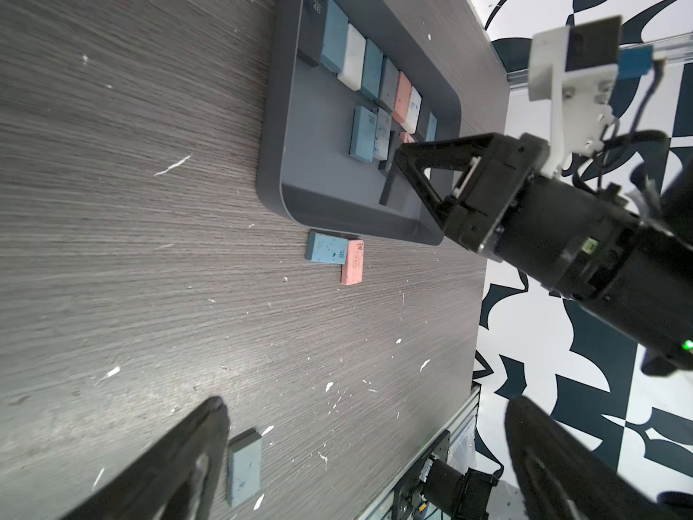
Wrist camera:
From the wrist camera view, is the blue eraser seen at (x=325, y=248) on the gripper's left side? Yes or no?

Yes.

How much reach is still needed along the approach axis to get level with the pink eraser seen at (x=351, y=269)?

Approx. 7.9 in.

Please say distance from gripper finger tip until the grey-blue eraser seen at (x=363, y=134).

Approx. 9.7 in.

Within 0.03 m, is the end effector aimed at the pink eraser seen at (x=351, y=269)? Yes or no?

No.

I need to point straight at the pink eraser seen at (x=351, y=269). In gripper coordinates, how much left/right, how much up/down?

0.4 in left, 2.6 in down.

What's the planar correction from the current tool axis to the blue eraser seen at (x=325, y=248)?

1.3 in left, 1.3 in down.

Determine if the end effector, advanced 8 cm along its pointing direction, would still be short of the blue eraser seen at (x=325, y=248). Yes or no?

Yes.

